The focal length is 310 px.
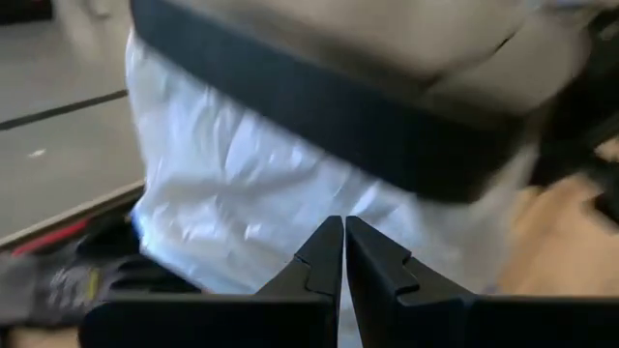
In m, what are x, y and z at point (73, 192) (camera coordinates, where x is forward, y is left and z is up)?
(1.307, 1.006, -0.068)

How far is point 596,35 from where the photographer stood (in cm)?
21.1

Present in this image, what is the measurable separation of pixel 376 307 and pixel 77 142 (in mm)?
1856

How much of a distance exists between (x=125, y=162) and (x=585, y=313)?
1687mm

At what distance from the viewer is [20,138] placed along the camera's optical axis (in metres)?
1.482

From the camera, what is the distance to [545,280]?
42.4 centimetres

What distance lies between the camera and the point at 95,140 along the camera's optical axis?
1533mm

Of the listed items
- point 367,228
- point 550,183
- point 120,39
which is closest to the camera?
point 367,228

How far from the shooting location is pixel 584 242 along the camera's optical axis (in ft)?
1.588

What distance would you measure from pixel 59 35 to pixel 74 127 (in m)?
1.119

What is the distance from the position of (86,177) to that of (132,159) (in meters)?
0.198

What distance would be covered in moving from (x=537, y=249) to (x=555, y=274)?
0.038 meters

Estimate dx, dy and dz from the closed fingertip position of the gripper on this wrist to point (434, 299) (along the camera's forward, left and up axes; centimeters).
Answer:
(-5.4, -1.2, -0.3)

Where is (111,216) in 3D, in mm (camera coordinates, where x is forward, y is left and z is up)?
(404, 260, -51)

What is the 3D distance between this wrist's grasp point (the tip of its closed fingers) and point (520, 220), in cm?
50.3

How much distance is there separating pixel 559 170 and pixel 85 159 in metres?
1.730

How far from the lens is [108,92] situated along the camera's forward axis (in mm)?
1817

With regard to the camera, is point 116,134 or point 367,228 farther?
point 116,134

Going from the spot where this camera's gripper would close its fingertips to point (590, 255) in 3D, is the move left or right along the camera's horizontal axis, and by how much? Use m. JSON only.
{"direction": "right", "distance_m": 0.408}

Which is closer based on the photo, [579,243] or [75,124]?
[579,243]

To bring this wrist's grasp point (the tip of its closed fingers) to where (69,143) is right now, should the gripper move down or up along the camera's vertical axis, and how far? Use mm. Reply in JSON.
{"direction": "up", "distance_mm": 180}

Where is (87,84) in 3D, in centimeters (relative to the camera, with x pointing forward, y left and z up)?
(184.4, 133.3, 54.9)

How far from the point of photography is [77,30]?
89.03 inches

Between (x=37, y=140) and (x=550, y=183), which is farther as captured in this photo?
(x=37, y=140)

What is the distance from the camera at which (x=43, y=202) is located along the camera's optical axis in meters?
1.257

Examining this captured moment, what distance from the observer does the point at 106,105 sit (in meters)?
1.723

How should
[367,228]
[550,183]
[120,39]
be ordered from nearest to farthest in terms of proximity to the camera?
[367,228]
[550,183]
[120,39]
